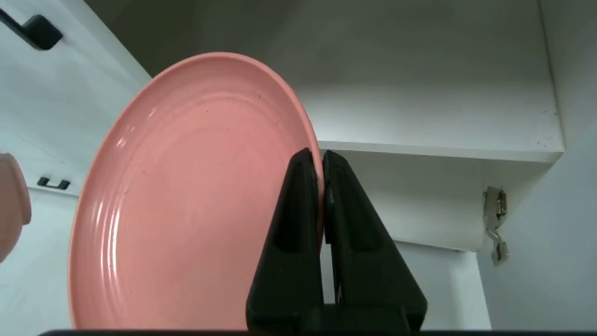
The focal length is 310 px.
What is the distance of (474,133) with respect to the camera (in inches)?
11.09

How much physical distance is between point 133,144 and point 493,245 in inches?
17.85

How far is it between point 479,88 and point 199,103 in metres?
0.275

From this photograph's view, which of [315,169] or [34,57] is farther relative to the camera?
[34,57]

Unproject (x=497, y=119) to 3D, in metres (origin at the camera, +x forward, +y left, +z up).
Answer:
(0.280, -0.187, 0.047)

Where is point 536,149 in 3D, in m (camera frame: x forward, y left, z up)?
(0.259, -0.207, 0.017)

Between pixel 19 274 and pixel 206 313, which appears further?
pixel 19 274

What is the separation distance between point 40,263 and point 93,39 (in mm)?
1000

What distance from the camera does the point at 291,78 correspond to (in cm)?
38.8

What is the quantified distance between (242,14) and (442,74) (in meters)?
0.333

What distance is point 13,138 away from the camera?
0.535 meters

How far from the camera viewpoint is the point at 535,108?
273mm

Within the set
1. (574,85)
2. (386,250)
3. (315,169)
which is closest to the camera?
(386,250)

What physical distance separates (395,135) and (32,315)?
43.64 inches

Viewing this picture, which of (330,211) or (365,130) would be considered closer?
(330,211)

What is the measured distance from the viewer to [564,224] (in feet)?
0.814

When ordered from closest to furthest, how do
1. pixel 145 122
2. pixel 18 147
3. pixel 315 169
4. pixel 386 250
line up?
pixel 386 250 → pixel 315 169 → pixel 145 122 → pixel 18 147

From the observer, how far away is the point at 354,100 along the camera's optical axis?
1.118ft

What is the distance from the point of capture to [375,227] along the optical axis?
86 mm

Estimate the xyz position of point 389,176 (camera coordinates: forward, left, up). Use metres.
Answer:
(0.580, -0.177, -0.014)

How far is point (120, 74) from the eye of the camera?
281mm

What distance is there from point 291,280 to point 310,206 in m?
0.024

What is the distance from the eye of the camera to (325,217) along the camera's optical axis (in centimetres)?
9.7
